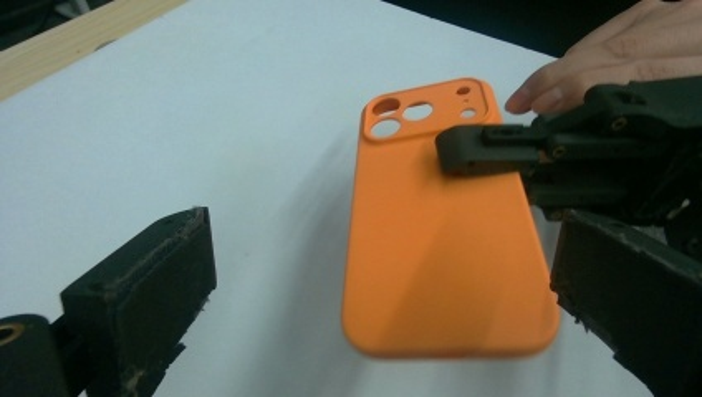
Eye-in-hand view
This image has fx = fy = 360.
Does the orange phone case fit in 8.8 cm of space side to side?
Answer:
Yes.
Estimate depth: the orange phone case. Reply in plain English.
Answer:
Roughly 14.0 cm.
